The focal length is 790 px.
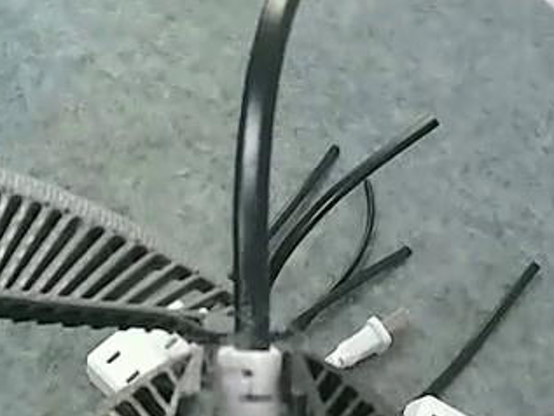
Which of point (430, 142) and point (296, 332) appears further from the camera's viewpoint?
point (430, 142)

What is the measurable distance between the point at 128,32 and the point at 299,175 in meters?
0.14

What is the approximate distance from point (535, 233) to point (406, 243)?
0.07m

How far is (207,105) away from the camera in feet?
1.42

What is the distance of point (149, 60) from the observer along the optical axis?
0.45 metres

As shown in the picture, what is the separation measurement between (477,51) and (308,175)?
5.53 inches

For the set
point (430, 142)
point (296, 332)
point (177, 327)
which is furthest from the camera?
point (430, 142)

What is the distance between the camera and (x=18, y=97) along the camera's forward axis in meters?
0.42

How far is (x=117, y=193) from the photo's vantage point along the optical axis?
0.40 m

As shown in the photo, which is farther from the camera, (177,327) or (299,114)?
(299,114)

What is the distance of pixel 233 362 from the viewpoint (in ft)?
0.38

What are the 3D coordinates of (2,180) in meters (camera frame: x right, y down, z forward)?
(-0.045, -0.004, 0.130)

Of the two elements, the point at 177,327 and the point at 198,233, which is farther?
the point at 198,233

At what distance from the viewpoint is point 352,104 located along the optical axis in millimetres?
442

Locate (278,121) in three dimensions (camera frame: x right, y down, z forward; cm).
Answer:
(0.1, -4.7, 43.1)

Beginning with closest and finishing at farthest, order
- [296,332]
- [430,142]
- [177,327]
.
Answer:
[177,327]
[296,332]
[430,142]

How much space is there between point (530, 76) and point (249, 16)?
170 mm

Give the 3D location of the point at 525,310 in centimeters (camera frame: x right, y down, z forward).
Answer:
(12.0, 5.0, 37.8)

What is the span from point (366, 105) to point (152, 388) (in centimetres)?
34.9

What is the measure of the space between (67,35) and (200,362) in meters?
0.37

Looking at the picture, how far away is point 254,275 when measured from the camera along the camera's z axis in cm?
12.4

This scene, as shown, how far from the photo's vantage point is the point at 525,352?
14.43 inches

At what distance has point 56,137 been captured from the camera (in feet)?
1.35
